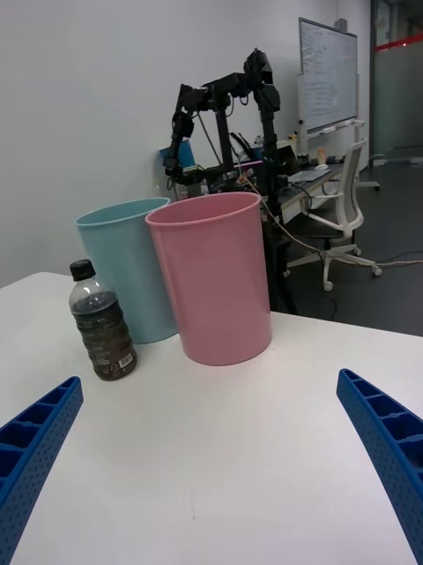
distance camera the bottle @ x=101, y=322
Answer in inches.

19 in.

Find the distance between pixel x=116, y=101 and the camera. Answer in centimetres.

187 cm.

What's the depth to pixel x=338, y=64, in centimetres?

371 cm.

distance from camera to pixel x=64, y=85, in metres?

1.63 m.

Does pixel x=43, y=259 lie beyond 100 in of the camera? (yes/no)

No.

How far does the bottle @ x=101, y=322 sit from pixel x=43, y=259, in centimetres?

135 cm.

